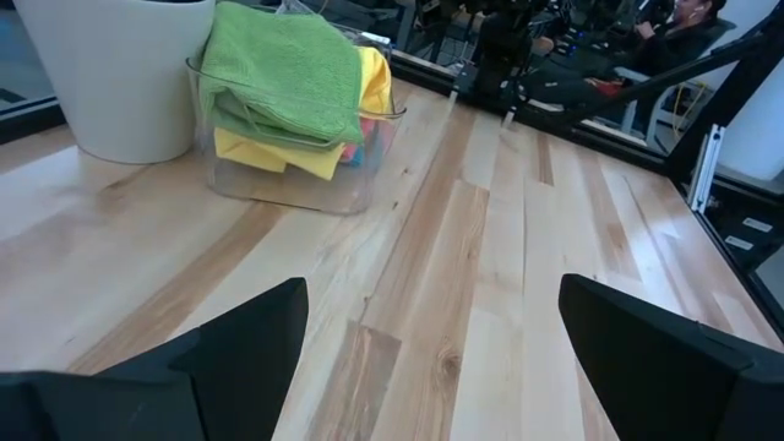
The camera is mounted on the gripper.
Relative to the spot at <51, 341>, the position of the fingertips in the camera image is higher.
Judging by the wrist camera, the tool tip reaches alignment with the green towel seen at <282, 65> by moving up.
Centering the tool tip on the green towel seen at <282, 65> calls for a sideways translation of 10.4 cm to the left.
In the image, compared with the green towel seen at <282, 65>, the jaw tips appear lower.
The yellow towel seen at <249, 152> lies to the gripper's left.
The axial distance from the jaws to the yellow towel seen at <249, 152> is 23.6 cm.
